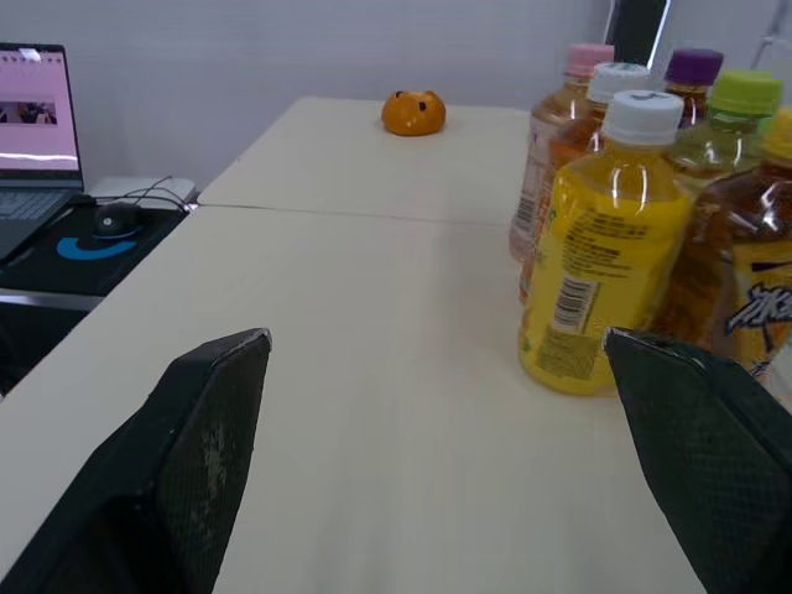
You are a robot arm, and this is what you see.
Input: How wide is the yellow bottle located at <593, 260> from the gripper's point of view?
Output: I'd say 2.4 inches.
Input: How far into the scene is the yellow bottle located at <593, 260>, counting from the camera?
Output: About 8.9 inches from the camera.
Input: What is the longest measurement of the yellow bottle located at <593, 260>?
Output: 6.1 inches or so.
